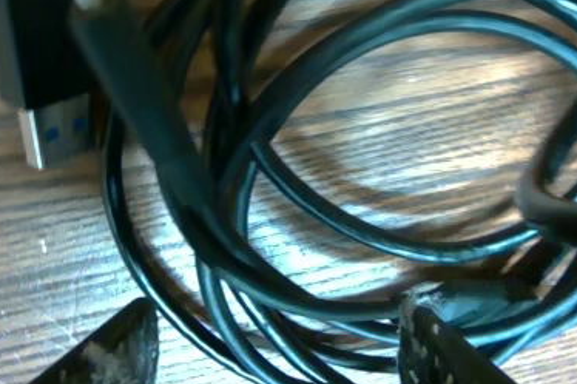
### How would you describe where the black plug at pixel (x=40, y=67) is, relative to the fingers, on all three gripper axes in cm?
Left by 3.8 cm, then up by 4.9 cm, then forward by 0.7 cm

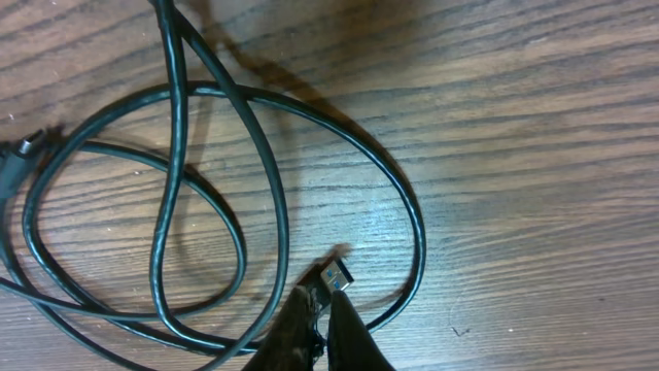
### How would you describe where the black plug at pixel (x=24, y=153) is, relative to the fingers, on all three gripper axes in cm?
Left by 11.4 cm, then up by 3.0 cm, then forward by 4.5 cm

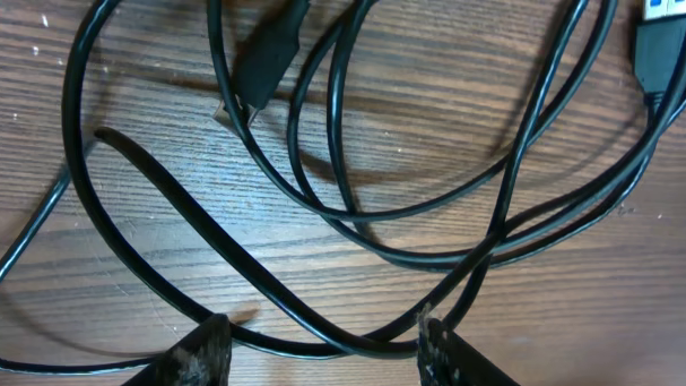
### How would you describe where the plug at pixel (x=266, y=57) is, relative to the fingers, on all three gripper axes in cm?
Left by 2.0 cm, then up by 6.2 cm, then forward by 6.2 cm

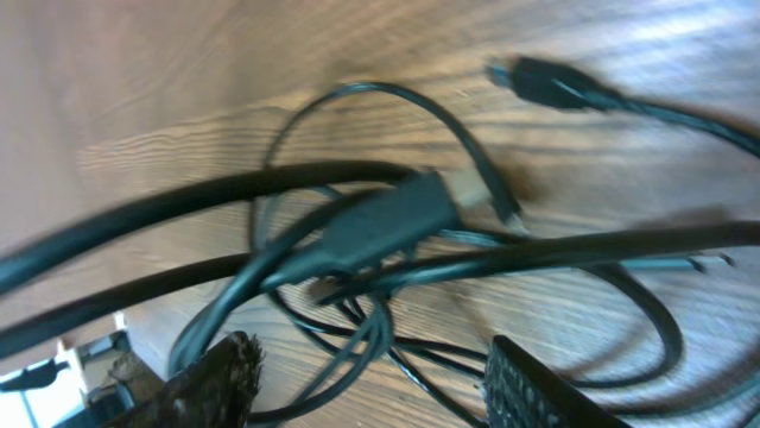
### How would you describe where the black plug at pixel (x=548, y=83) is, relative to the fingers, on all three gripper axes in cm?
Right by 6.4 cm, then up by 5.5 cm, then forward by 8.1 cm

